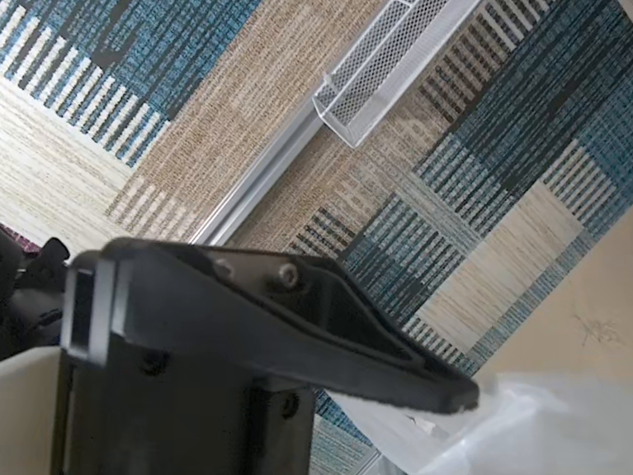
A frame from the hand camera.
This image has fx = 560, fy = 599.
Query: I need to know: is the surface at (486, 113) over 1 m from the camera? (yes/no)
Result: No
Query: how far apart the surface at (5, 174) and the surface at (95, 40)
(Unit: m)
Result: 0.180 m
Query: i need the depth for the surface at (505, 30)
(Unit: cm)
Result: 66.7 cm
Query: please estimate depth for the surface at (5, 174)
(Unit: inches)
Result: 28.3 in
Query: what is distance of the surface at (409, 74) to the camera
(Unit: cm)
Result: 58.8 cm
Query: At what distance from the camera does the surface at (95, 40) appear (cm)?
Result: 66.8 cm
